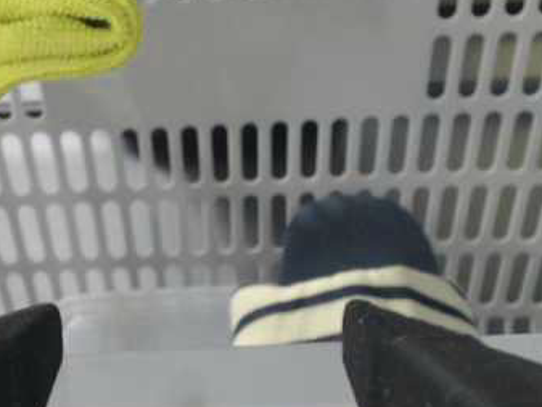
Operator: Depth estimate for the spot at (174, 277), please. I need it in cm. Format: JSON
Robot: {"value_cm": 54.2}
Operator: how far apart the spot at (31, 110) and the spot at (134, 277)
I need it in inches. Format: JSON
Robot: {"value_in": 4.2}
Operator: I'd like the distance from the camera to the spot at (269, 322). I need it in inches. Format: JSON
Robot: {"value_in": 15.0}
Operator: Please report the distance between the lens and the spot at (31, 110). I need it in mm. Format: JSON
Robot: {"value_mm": 482}
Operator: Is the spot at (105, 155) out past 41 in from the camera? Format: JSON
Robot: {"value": false}
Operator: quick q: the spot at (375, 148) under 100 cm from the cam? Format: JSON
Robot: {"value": true}
